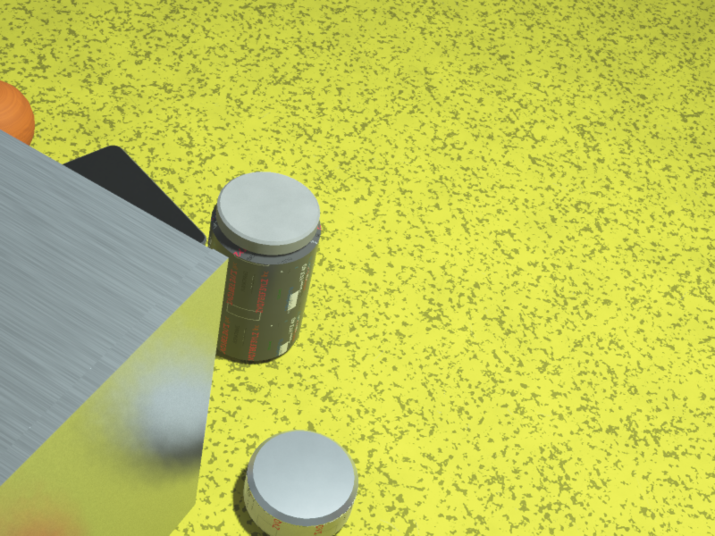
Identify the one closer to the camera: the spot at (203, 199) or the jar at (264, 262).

The jar at (264, 262).

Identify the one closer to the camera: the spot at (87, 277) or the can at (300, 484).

The spot at (87, 277).

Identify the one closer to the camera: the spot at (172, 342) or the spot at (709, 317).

The spot at (172, 342).

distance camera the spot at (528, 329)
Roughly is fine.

Roughly 1082 mm.

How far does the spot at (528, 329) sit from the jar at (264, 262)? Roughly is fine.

Roughly 292 mm.

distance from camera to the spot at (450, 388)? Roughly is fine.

Roughly 1021 mm.

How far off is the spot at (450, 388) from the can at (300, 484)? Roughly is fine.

Roughly 189 mm.

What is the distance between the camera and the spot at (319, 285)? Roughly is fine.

Roughly 1075 mm.

